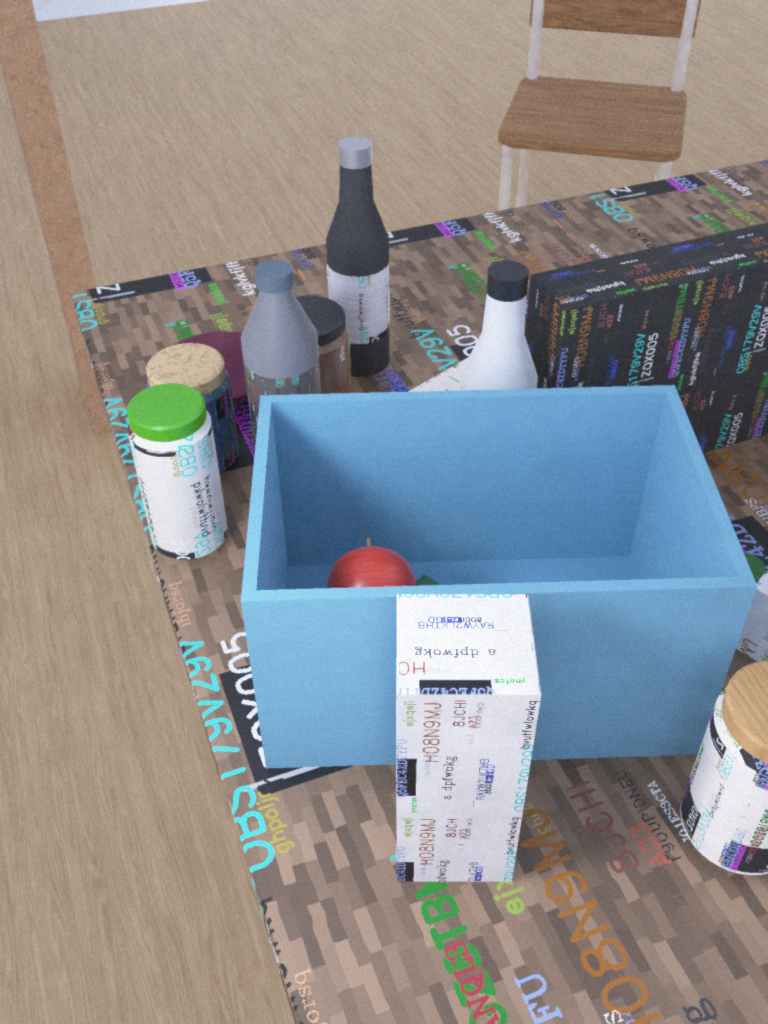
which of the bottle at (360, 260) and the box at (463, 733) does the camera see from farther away The bottle
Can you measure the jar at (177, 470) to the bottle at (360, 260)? 30.0 cm
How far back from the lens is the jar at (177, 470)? 78.3 cm
